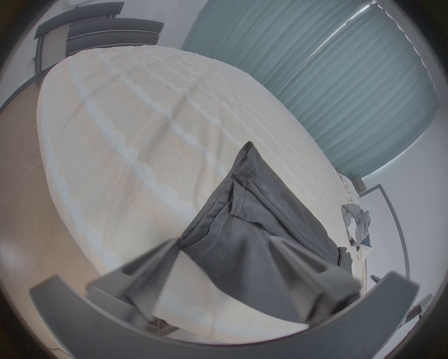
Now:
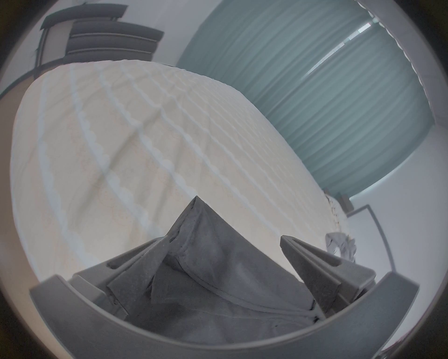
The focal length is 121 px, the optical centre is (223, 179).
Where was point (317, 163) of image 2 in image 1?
[328, 142]
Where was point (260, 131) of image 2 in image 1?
[274, 108]
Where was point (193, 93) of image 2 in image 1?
[213, 74]
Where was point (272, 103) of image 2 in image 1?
[281, 84]
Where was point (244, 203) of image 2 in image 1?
[276, 160]
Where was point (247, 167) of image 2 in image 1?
[272, 134]
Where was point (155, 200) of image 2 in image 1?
[214, 144]
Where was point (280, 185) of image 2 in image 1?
[299, 154]
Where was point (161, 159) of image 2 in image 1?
[210, 117]
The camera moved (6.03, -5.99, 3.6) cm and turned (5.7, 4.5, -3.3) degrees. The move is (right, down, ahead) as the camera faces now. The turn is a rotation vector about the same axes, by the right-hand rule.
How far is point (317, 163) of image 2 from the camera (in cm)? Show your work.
Match in image 1: (328, 142)
Lens distortion: too large to triangulate
Estimated depth ≈ 131.3 cm
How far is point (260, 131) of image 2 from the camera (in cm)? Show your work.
Match in image 1: (274, 108)
Lens distortion: too large to triangulate
Estimated depth ≈ 63.2 cm
